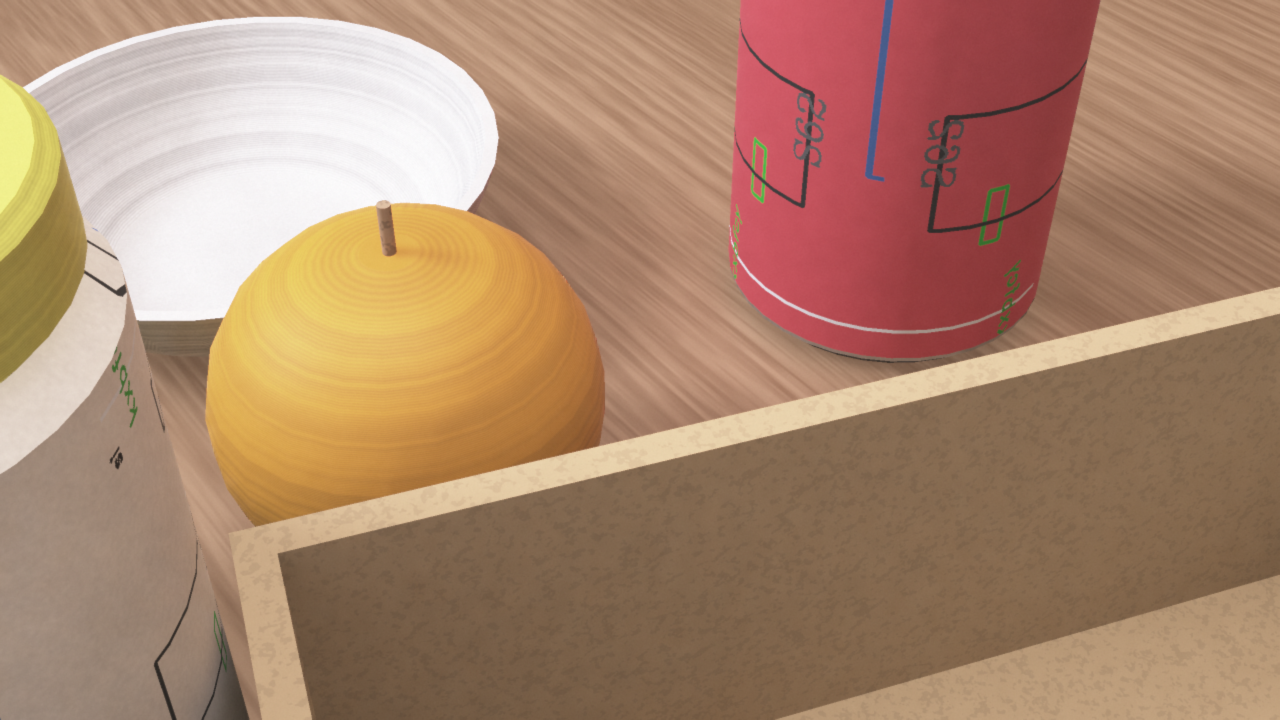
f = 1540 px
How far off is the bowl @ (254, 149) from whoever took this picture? Roughly 0.400 m
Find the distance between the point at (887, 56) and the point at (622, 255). Roughly 0.105 m
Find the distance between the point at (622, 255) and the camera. Roughly 0.379 m
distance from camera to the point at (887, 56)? Roughly 0.294 m
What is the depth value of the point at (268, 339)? Roughly 0.261 m
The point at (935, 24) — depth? Roughly 0.287 m
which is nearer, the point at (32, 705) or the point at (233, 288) The point at (32, 705)
